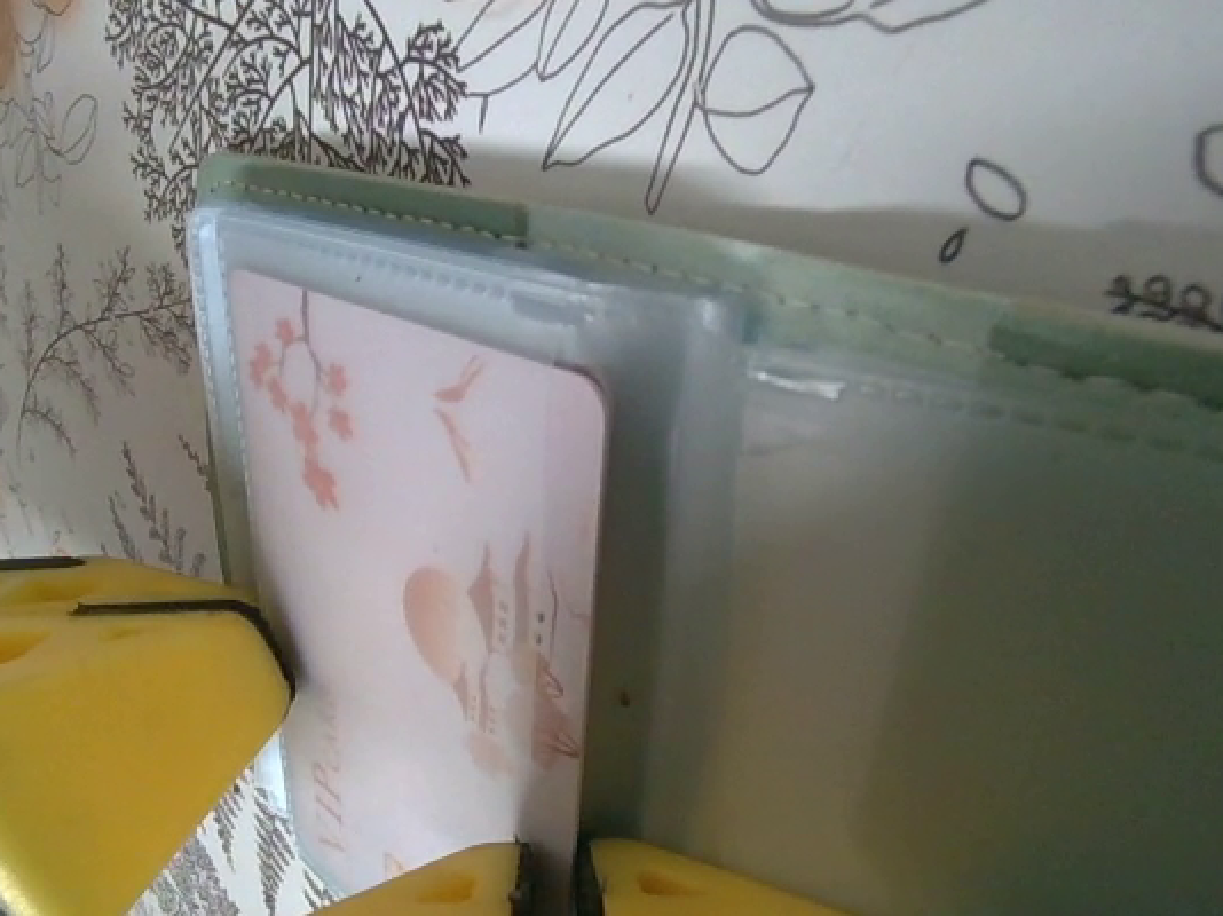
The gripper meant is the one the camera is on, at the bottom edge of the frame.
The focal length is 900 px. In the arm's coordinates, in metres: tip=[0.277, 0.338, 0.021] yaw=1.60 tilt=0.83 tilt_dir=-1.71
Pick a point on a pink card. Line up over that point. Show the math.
Pink card: at (429, 461)
Where the gripper would land: (556, 880)
Error right in the picture ~ -0.013 m
Error up in the picture ~ 0.043 m
Picture right, in the arm's axes = (cos(yaw), sin(yaw)) = (cos(1.60), sin(1.60)) = (-0.029, 1.000)
Picture up, in the arm's axes = (-sin(yaw), cos(yaw)) = (-1.000, -0.029)
Move = error right * picture right + error up * picture up = -0.013 * (-0.029, 1.000) + 0.043 * (-1.000, -0.029) = (-0.043, -0.014) m
Target = tip + move = (0.277, 0.338) + (-0.043, -0.014) = (0.234, 0.324) m
Distance to move = sqrt((-0.043)**2 + (-0.014)**2) = 0.045 m
Lined up before moving (within 0.02 m)? 0.045 >= 0.02, so no
